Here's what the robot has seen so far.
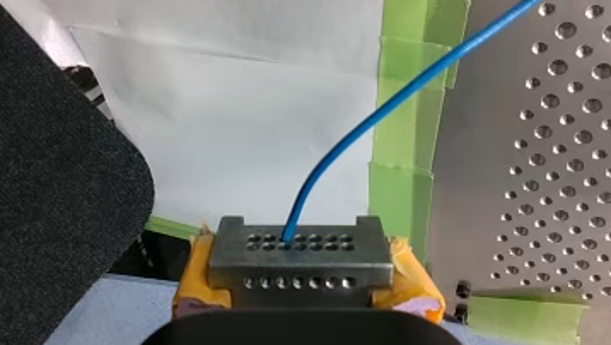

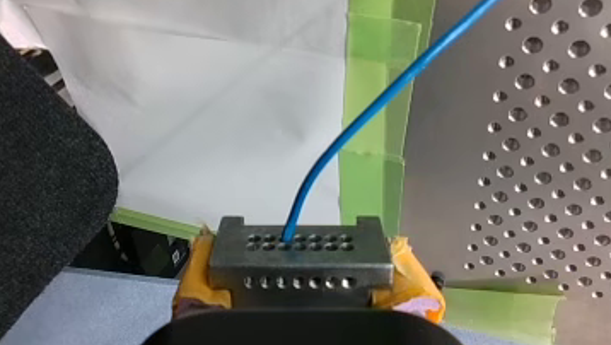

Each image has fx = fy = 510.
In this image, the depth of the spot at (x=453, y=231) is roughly 13.8 inches.
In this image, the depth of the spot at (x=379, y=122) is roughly 12.3 inches.
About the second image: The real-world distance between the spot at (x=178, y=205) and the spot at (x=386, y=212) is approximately 7.5 inches.
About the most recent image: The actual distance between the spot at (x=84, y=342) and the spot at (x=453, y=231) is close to 14.7 inches.
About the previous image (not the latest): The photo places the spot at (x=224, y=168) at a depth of 16.7 inches.
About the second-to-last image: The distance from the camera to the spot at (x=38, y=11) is 16.4 inches.
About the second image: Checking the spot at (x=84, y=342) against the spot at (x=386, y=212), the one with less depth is the spot at (x=386, y=212).
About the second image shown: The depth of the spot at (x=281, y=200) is 15.5 inches.
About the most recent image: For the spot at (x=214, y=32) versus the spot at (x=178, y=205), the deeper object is the spot at (x=178, y=205).
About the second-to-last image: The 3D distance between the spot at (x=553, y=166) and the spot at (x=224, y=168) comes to 9.6 inches.
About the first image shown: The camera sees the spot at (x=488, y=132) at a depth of 12.0 inches.
